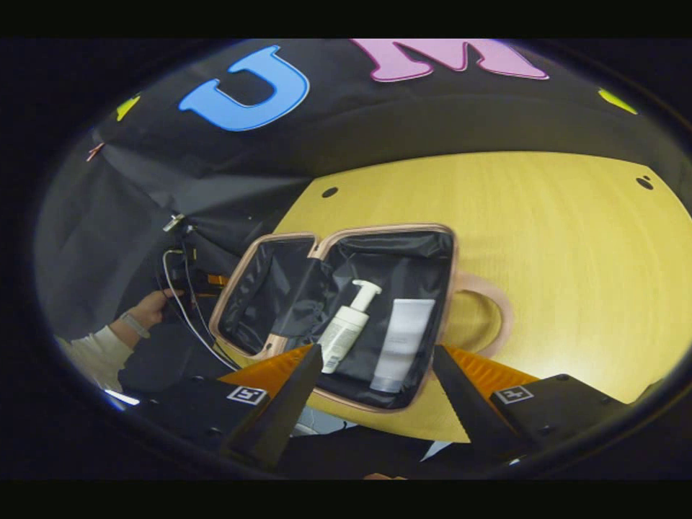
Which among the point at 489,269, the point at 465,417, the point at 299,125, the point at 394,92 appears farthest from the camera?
the point at 299,125

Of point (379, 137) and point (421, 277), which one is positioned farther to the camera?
point (379, 137)

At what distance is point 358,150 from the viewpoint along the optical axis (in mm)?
578

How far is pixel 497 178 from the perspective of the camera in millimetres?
375

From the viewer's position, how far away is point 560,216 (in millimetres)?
258

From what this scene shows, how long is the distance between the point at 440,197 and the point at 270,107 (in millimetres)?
497

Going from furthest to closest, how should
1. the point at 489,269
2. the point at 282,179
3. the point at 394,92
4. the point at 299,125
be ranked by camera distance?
the point at 282,179 → the point at 299,125 → the point at 394,92 → the point at 489,269

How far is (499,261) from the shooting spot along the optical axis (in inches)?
11.23

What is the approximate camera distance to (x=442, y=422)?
0.196 metres

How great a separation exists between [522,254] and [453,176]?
267 mm

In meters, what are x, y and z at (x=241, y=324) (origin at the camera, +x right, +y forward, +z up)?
(-0.214, 0.411, -0.144)

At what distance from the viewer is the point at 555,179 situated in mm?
296

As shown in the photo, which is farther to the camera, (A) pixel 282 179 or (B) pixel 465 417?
(A) pixel 282 179

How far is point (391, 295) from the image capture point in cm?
32.9

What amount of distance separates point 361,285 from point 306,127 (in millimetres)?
493

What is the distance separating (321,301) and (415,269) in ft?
0.534

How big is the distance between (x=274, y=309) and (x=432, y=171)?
0.487m

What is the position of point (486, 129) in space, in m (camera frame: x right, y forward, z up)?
(0.328, 0.390, 0.367)

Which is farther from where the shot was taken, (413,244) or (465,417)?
(413,244)

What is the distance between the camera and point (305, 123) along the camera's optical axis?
499 millimetres

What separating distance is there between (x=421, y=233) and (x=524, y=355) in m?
0.238

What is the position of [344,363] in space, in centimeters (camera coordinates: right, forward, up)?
(-0.6, 29.8, -17.0)

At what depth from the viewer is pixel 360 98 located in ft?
1.358
